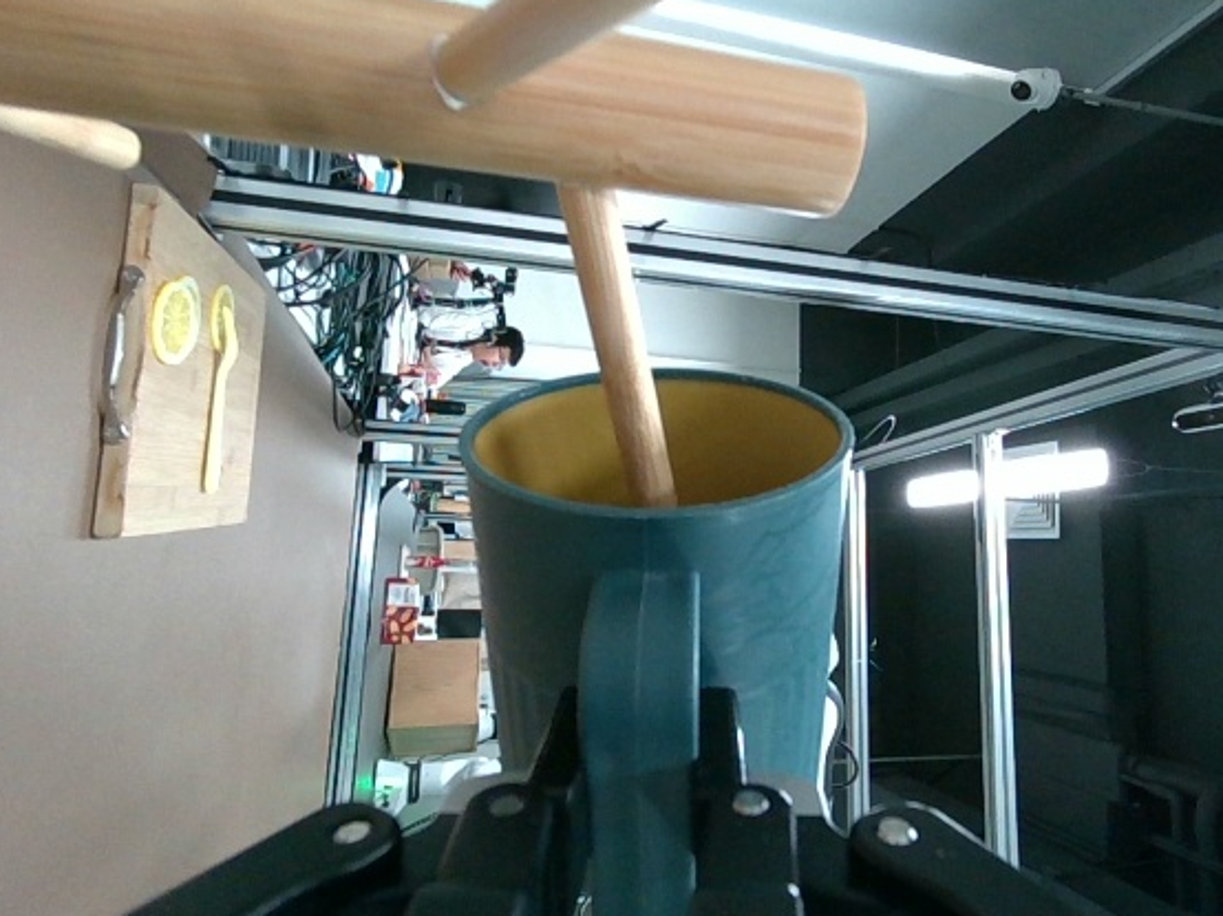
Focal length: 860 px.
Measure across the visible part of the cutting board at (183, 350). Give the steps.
Real size ~ 23.8 cm
Opposite edges: (168, 530), (194, 222)
Size in pixels = sqrt((194 - 168)**2 + (530 - 222)**2) = 309 px
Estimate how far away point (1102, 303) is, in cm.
94.7
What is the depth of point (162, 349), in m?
0.59
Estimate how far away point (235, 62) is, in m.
0.11
